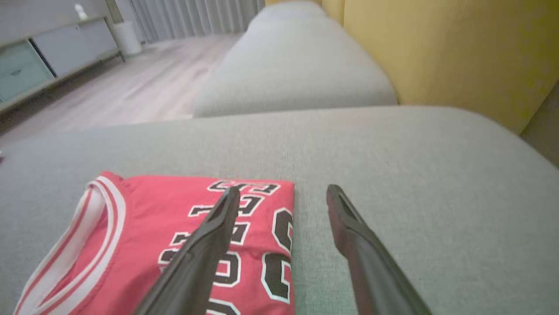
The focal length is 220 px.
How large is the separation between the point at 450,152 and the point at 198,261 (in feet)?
1.10

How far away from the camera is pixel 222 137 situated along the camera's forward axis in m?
0.34

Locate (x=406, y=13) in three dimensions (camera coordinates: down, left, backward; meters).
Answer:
(-0.405, -0.319, -0.521)

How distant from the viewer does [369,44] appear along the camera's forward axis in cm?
80.2

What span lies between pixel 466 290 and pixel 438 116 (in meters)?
0.30

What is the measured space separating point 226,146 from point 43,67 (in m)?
2.38

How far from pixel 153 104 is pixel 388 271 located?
1.74m

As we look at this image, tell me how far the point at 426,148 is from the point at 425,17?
0.37 metres

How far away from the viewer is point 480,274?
170mm

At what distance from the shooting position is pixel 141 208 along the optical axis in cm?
20.9

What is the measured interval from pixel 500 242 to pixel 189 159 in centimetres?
35.9

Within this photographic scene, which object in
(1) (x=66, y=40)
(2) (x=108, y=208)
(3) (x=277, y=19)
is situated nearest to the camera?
(2) (x=108, y=208)

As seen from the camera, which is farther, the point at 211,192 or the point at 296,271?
the point at 211,192

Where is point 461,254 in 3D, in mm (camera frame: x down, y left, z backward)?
(70, -159, -183)

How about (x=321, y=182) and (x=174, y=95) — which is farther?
(x=174, y=95)

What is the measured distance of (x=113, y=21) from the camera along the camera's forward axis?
8.253 ft

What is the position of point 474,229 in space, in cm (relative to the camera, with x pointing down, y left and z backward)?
(5.1, -18.6, -19.8)

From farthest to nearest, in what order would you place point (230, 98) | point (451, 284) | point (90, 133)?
point (230, 98), point (90, 133), point (451, 284)

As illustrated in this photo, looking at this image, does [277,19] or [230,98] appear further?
[277,19]

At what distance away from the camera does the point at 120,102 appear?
1558mm

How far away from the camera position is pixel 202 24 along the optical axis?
3.10 meters

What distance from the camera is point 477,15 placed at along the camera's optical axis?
1.213 ft

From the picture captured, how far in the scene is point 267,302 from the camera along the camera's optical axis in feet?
0.47
